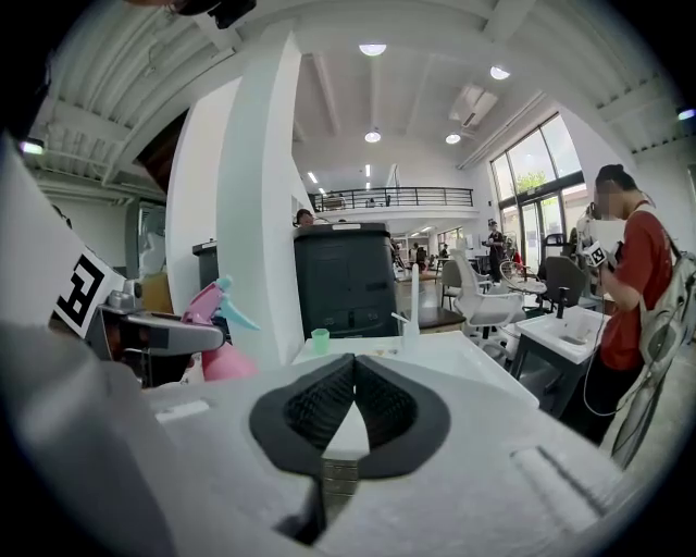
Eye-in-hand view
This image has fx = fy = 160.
- Pick the farther one: pixel (x=448, y=294) or pixel (x=421, y=195).
a) pixel (x=421, y=195)
b) pixel (x=448, y=294)
- a)
- What's the camera depth reading for pixel (x=330, y=292)?
a) 0.81 meters
b) 0.51 meters
- a)
- Tell me the distance from the viewpoint to pixel (x=245, y=158).
a) 4.05 meters
b) 0.45 meters
c) 0.94 meters
d) 1.95 meters
- b)
- Is it the case that pixel (x=346, y=138) lies farther from the camera than pixel (x=314, y=251)?
a) Yes
b) No
- a)
- From the camera, how far is pixel (x=347, y=181)?
a) 10.78 meters
b) 1.73 meters
c) 5.86 meters
d) 3.19 meters
- c)
- what's the real distance pixel (x=346, y=138) to pixel (x=347, y=181)
a) 3.21 meters
b) 1.56 meters
c) 0.76 meters
d) 0.37 meters
- b)
- Calculate the distance from pixel (x=330, y=292) to pixel (x=448, y=294).
a) 0.73 meters
b) 1.03 meters
c) 2.02 meters
d) 1.44 meters
- d)
